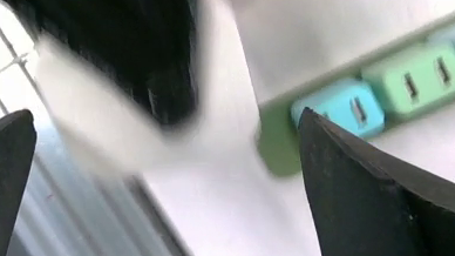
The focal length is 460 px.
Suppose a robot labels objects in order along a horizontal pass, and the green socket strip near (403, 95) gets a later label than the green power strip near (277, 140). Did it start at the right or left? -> Left.
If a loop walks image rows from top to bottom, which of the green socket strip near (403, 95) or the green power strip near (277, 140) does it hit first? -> The green socket strip.
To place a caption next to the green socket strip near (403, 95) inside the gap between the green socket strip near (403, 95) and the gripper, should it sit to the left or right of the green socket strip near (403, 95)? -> Left.
